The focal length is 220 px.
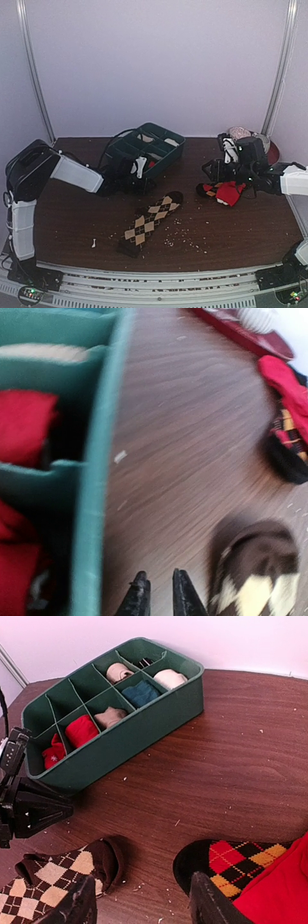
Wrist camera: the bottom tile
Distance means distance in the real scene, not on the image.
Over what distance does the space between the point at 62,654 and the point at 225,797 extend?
58.5 centimetres

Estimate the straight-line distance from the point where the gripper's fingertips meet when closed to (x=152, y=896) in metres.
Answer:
0.167

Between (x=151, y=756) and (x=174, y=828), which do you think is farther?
(x=151, y=756)

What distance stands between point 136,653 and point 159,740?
224 mm

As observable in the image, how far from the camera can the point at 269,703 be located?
33.5 centimetres

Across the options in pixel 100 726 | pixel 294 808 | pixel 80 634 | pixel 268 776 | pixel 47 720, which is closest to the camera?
pixel 294 808

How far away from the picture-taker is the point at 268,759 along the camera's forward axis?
283mm

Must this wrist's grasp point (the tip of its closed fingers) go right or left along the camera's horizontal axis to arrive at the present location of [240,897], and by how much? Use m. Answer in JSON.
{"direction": "right", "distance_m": 0.094}

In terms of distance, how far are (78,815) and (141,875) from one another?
0.450 feet

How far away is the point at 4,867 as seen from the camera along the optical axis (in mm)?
296

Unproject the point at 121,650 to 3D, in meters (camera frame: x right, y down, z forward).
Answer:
(-0.066, -0.253, 0.412)

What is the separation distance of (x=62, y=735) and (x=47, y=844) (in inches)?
7.14

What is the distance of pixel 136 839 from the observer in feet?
0.901

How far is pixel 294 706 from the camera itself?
31.9 centimetres

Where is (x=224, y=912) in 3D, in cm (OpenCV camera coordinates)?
(2.4, 4.8, 6.0)

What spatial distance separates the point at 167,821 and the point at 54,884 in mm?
180

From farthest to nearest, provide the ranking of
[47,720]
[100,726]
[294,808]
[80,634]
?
1. [80,634]
2. [47,720]
3. [100,726]
4. [294,808]

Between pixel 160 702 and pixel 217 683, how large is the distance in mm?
178

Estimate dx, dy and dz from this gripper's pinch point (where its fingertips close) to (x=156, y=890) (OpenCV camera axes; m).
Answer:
(0.009, 0.089, 0.140)

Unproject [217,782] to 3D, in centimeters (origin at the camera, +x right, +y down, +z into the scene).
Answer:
(8.6, 1.7, 28.8)

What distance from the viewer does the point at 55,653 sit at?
1.789 feet

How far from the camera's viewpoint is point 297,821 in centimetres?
22.8

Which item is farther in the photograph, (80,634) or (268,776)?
(80,634)

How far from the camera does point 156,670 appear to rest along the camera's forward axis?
36.7cm

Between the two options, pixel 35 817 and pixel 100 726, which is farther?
pixel 100 726

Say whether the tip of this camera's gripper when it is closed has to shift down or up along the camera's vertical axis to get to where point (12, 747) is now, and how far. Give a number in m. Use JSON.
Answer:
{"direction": "up", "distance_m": 0.078}

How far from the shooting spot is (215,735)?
1.082 feet
